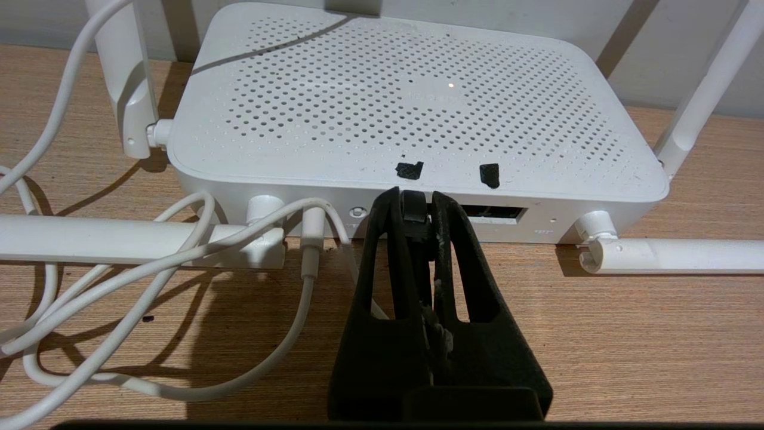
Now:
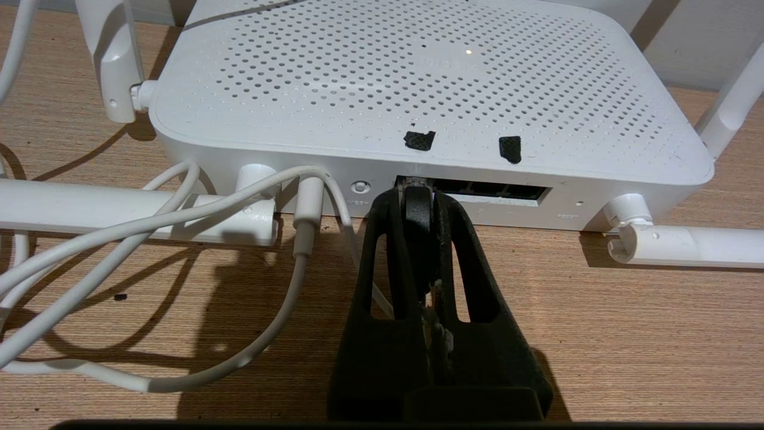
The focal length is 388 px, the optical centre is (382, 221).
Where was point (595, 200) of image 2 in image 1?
[567, 217]
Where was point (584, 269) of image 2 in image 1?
[563, 279]
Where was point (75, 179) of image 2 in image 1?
[98, 211]
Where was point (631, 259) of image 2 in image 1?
[599, 269]
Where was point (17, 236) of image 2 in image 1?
[47, 266]
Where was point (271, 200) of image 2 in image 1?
[279, 228]
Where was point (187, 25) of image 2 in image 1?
[196, 68]
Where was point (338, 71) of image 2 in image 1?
[335, 108]
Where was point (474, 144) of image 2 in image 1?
[457, 171]
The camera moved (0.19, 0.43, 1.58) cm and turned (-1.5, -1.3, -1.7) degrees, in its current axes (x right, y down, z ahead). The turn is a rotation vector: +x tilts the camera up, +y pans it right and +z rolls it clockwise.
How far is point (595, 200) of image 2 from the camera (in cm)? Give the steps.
In image 1: (567, 217)
Lens distortion: small
Without the rotation = (567, 217) rotated by (1.5, 1.3, 1.7) degrees = (578, 212)
Shift in x = 578 - 595 = -17 px
Pixels from centre = 578 - 382 = 196 px
Depth = (focal length · move right - pixels from centre · move ahead) / shift = (388 · 0.19 - 196 · 1.58) / (-17) = (73.72 - 309.68) / (-17) = -235.96 / (-17) = 13.9 cm
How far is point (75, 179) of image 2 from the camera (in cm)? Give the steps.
In image 1: (98, 211)
Lens distortion: small
Without the rotation = (98, 211) rotated by (1.5, 1.3, 1.7) degrees = (112, 193)
Shift in x = 112 - 75 = 37 px
Pixels from centre = 112 - 382 = -270 px
Depth = (focal length · move right - pixels from centre · move ahead) / shift = (388 · 0.19 - (-270) · 1.58) / 37 = (73.72 - (-426.6)) / 37 = 500.32 / 37 = 13.5 cm
